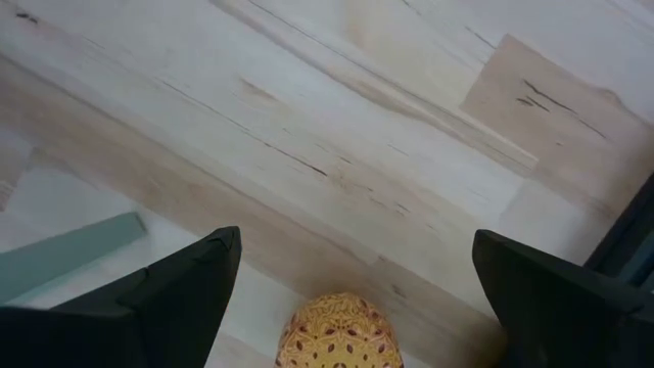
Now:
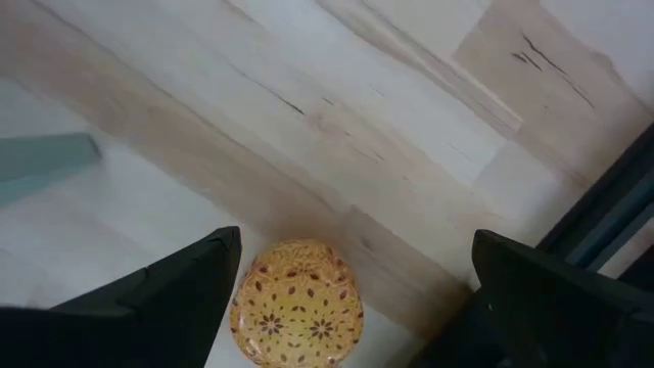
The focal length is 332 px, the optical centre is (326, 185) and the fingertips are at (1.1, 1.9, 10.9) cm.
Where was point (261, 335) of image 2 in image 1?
out of view
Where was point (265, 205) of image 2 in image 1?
[298, 264]
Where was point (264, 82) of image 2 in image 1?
[286, 150]
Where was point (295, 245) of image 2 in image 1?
[331, 301]
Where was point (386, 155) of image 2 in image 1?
[408, 205]
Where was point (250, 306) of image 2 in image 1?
[293, 365]
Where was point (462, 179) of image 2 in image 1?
[485, 220]
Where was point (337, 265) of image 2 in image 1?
[373, 318]
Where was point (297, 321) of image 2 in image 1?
out of view
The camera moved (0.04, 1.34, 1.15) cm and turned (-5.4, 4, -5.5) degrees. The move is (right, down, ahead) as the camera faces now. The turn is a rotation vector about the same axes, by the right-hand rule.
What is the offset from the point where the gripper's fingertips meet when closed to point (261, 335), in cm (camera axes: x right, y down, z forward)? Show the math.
Match in image 1: out of view, so can't triangulate
Depth ≈ 15.3 cm
Right of the camera = (x − centre x) × depth ÷ focal length = (261 − 326) × 15.3 ÷ 332 = -3.0 cm
Down from the camera = (y − centre y) × depth ÷ focal length = (335 − 185) × 15.3 ÷ 332 = 6.9 cm
Offset = (right, down, depth) − fingertips = (-3.0, 6.9, 15.3) − (1.1, 1.9, 10.9) = (-4.1, 5.0, 4.4) cm
Would the fingertips close on that exact spot? no
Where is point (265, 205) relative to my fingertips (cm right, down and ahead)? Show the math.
Match in image 1: (298, 264)
Lens distortion: small
Corrected for the turn = (298, 264) rotated by (5.4, -4, 5.5) degrees = (269, 228)
Parallax in y = 228 − 205 = 23 px
Pixels from centre = 228 − 185 = 43 px
Depth = (focal length × move down − pixels from centre × move ahead) ÷ parallax = (332 × 1.34 − 43 × 1.15) ÷ 23 = (444.88 − 49.45) ÷ 23 = 395.43 ÷ 23 = 17.2 cm
Right of the camera = (x − centre x) × depth ÷ focal length = (265 − 326) × 17.2 ÷ 332 = -3.2 cm
Down from the camera = (y − centre y) × depth ÷ focal length = (205 − 185) × 17.2 ÷ 332 = 1.0 cm
Offset = (right, down, depth) − fingertips = (-3.2, 1.0, 17.2) − (1.1, 1.9, 10.9) = (-4.3, -0.9, 6.3) cm
Would the fingertips close on that exact spot? no
